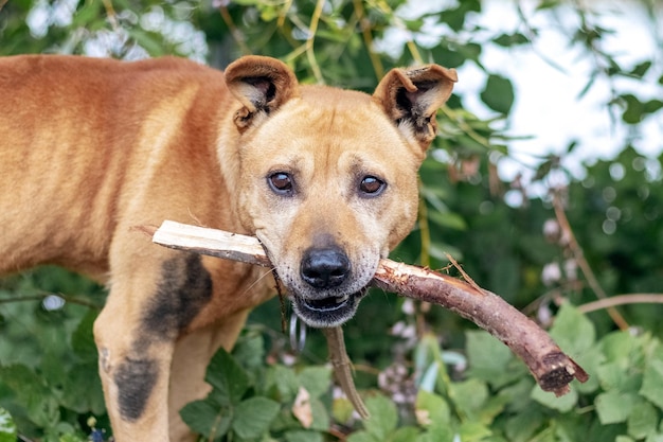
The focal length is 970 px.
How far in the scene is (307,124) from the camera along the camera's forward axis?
3307 millimetres

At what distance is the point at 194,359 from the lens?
13.3 ft

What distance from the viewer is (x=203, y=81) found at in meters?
3.74

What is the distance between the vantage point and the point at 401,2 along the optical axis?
4281 millimetres

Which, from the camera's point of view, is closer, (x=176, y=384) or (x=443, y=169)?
(x=176, y=384)

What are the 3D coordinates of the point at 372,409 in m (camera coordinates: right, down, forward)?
(0.16, 0.75, 3.88)

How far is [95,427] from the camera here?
3883mm

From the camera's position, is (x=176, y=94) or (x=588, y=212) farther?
(x=588, y=212)

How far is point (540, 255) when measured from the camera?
230 inches

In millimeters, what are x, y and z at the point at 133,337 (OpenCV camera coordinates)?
(-666, 393, 3281)

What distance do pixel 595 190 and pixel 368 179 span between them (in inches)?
144

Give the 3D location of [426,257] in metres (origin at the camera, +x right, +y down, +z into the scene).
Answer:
(0.44, 0.17, 4.48)

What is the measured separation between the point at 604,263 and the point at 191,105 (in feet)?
11.6

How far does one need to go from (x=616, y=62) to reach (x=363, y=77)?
137 centimetres

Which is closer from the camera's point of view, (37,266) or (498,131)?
(37,266)

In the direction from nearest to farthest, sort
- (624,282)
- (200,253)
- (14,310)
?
(200,253) → (14,310) → (624,282)

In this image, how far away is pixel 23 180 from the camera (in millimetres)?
3453

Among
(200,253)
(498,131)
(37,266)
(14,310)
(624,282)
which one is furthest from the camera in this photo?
(624,282)

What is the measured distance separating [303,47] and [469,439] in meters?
1.87

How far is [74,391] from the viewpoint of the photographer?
3.88m

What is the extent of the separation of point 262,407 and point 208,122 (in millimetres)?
1122

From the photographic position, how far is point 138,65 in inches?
148

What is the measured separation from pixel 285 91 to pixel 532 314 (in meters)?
2.91
